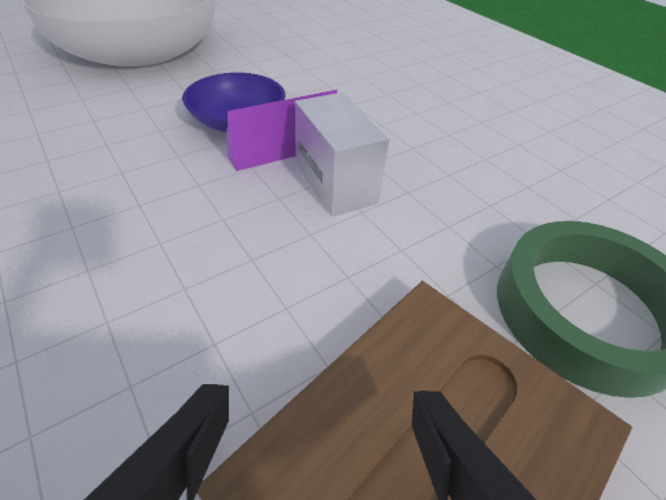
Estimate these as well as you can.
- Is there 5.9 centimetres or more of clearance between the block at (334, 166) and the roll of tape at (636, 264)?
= yes
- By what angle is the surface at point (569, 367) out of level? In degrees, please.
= 90
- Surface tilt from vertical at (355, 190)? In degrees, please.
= 0
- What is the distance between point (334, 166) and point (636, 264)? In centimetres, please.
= 18.3
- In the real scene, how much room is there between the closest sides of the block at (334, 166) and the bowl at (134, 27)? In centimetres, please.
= 18.3
